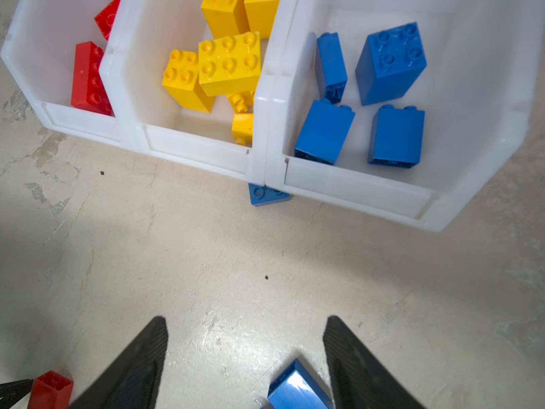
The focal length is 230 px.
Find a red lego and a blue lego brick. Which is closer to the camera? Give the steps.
Red lego: at (89, 98), depth ≈ 23.4 cm
Blue lego brick: at (391, 64), depth ≈ 15.5 cm
Comparison: 15.5 < 23.4
Closer to the camera: blue lego brick
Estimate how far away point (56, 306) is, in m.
0.248
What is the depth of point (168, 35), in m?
0.198
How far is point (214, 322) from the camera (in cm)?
20.7
